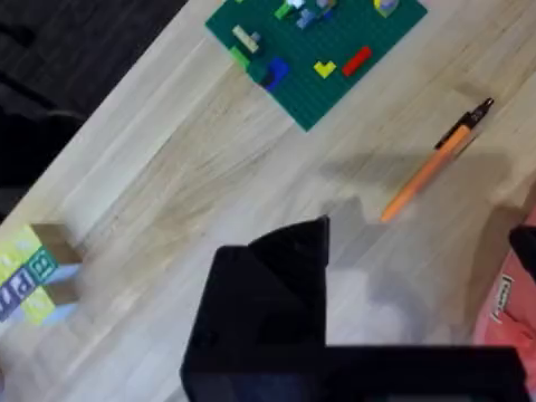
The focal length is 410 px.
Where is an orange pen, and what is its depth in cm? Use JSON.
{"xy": [450, 143], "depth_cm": 36.7}
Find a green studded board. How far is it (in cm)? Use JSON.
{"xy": [353, 27], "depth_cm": 39.4}
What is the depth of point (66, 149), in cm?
44.7
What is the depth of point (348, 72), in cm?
38.6
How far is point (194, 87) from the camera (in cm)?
42.4
